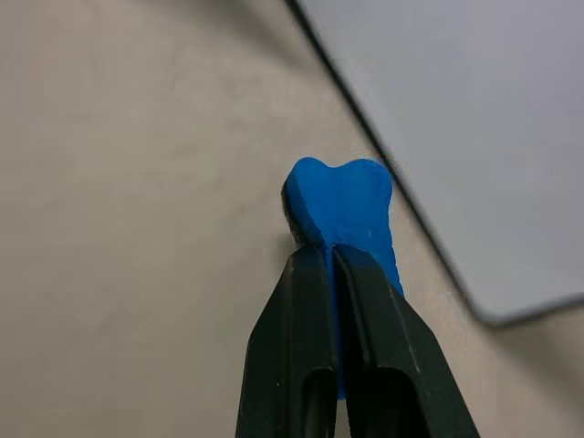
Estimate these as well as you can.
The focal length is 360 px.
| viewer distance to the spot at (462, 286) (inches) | 7.4 |
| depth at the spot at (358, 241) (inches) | 4.4 |
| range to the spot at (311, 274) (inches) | 3.0 |
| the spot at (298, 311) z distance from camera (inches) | 2.7 |
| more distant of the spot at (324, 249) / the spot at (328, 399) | spot at (324, 249) |
